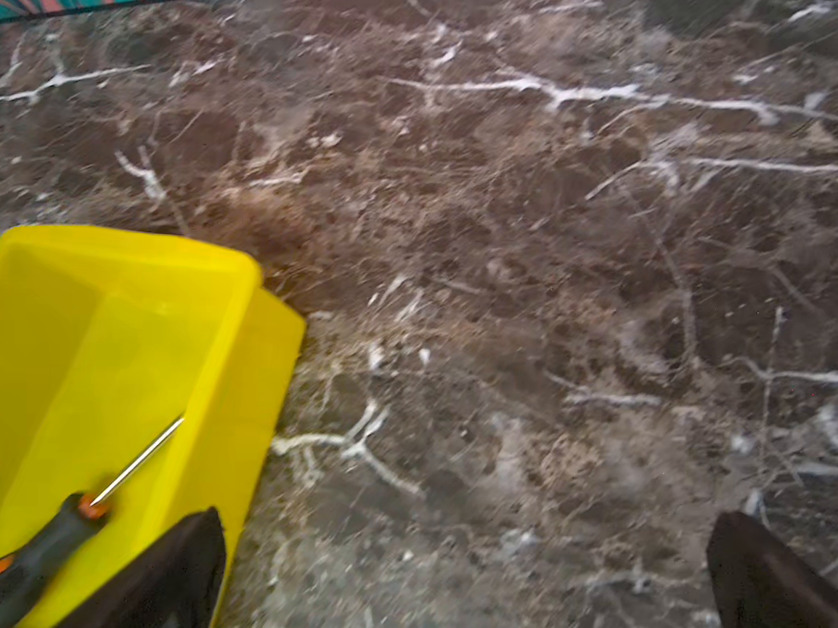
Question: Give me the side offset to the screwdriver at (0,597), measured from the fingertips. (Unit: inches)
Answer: 9.2 inches left

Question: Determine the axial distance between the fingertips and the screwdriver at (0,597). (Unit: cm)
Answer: 8.9 centimetres

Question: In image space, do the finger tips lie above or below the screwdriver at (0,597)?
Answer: above

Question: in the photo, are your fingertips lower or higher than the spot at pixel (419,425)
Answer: lower

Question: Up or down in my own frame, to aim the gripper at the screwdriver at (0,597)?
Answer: down

